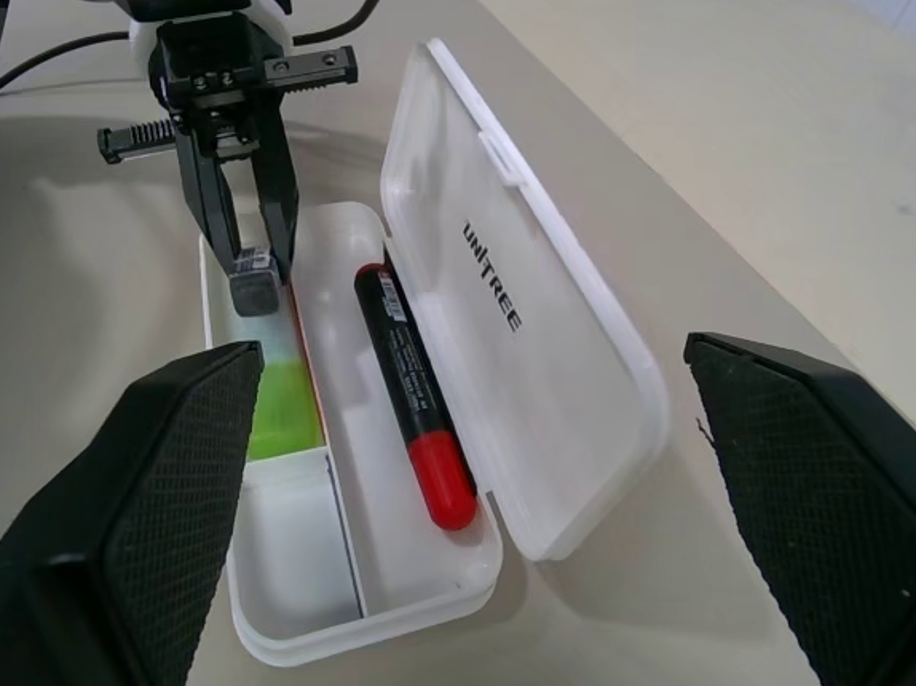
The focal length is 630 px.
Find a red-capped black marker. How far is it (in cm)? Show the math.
Location: (436, 457)
Edges: (392, 404), (438, 388)
Apparent size = √((438 − 392)² + (404 − 388)²) = 49 px
Real size ≈ 1.8 cm
Distance from the camera = focal length × real size ÷ apparent size = 630 × 1.8 ÷ 49 = 23.1 cm
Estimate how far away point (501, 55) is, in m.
0.468
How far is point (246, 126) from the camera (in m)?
0.251
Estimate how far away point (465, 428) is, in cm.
22.7
